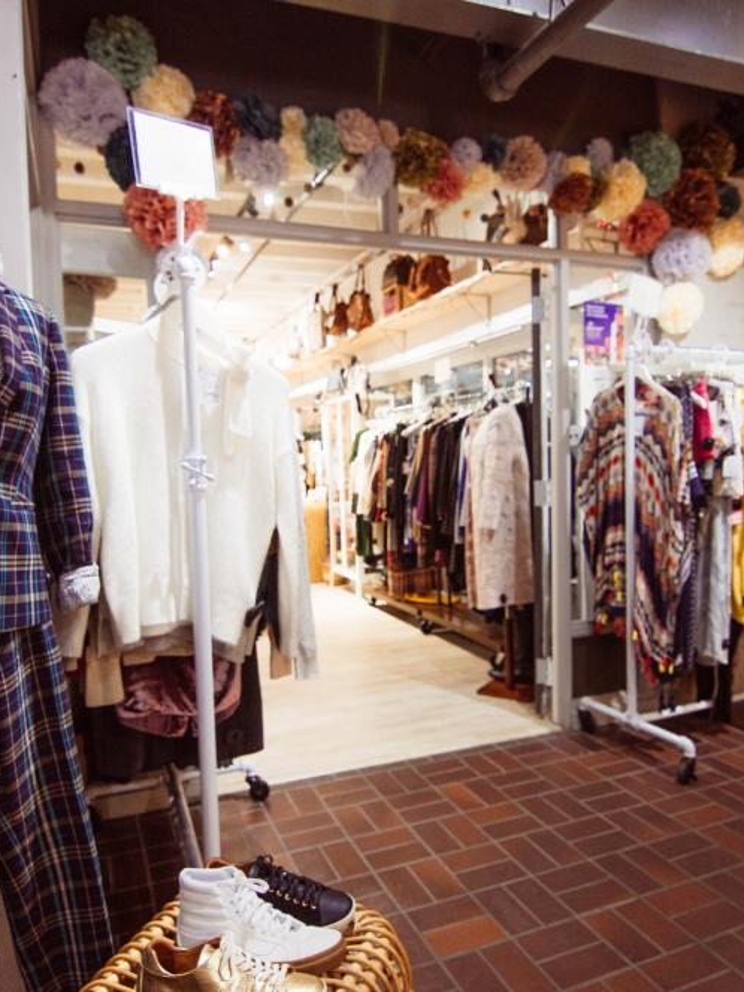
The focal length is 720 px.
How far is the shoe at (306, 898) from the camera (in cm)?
138.5
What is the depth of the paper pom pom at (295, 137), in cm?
292.2
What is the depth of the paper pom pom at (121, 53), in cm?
260.4
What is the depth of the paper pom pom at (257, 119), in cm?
283.6
